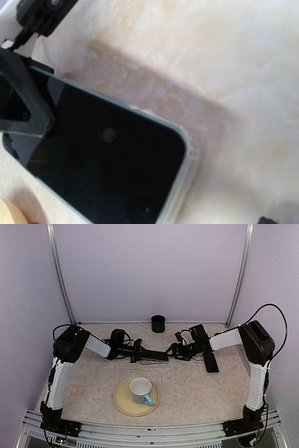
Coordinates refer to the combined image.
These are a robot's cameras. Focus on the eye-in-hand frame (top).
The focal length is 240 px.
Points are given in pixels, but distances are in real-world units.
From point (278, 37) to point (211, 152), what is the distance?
6.6cm

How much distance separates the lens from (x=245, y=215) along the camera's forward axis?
4.01 inches

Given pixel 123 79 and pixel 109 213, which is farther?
pixel 123 79

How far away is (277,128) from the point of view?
99 mm

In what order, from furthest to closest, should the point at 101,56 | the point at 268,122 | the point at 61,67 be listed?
the point at 61,67, the point at 101,56, the point at 268,122

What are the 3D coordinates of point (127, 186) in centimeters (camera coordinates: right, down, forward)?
(-1.0, 3.6, 11.3)

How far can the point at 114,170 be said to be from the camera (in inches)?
4.65

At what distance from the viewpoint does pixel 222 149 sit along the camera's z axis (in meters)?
0.115

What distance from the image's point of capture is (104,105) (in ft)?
0.424

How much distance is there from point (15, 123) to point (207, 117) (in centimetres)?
12.7

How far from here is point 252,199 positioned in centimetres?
10.1

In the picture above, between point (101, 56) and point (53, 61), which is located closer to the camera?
point (101, 56)

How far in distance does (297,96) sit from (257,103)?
0.74 inches

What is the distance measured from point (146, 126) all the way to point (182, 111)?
0.097ft

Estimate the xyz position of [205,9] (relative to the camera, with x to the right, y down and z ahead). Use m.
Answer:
(0.034, -0.061, 0.133)

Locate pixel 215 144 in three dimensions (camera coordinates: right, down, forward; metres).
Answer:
(0.035, 0.016, 0.118)

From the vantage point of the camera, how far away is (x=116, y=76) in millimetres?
178

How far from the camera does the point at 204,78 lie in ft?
0.420

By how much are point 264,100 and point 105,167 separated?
0.280ft

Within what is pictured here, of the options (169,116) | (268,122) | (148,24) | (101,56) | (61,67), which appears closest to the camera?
(268,122)

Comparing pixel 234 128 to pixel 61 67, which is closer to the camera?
pixel 234 128

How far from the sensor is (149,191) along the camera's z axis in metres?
0.107
